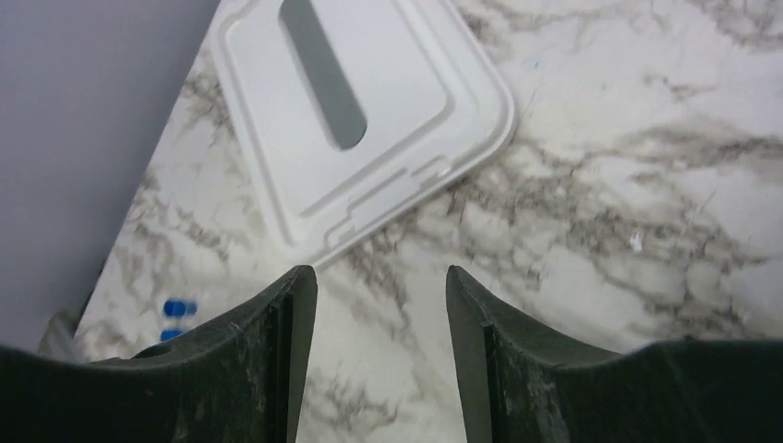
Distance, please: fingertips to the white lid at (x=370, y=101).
183 millimeters
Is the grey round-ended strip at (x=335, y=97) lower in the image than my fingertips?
no
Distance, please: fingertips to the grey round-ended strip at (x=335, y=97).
204 millimeters
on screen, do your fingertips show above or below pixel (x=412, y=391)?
above
